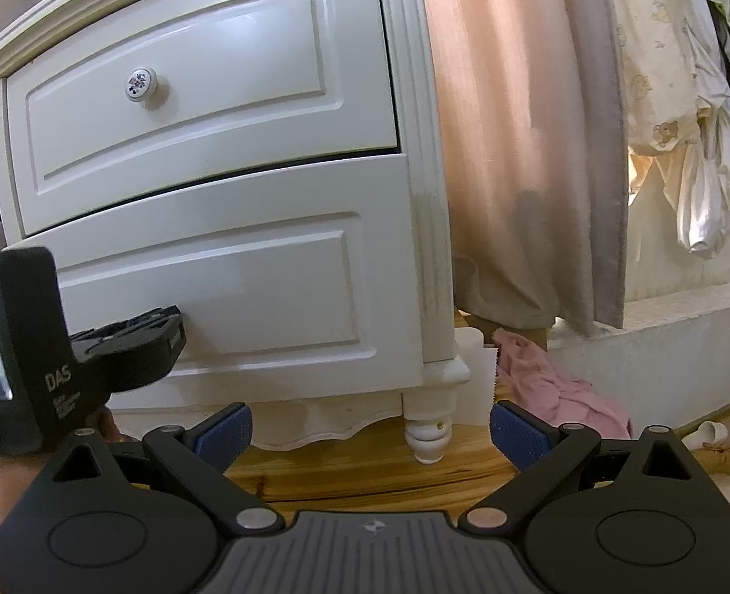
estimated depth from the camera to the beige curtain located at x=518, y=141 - 754 millimetres.
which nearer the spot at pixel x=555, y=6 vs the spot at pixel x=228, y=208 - The spot at pixel x=228, y=208.
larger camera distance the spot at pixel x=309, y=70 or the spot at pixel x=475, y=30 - The spot at pixel x=475, y=30.
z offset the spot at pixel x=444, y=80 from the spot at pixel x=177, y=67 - 431 millimetres.
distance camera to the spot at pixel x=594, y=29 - 588 millimetres.
